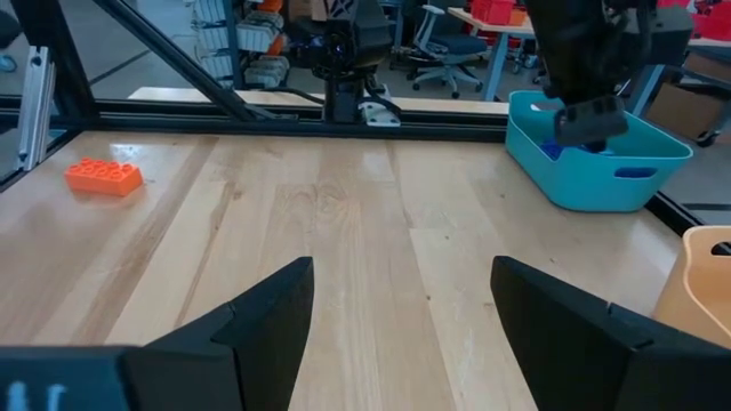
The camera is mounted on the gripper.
Which side of centre, right or left, is the only one the part of the teal tray seen at column 577, row 180 is present in?
Right.
Do you disagree or agree: the gripper isn't to the left of the orange-red block seen at column 97, row 176 in the wrist camera image.
Agree.
Which way should the wrist camera pan, left or right, to bring the teal tray seen at column 577, row 180 to the middle of the image?
Right.
For the slowest grab of the orange-red block seen at column 97, row 176, should the gripper parked at the left or right edge of the picture be used?
Right.
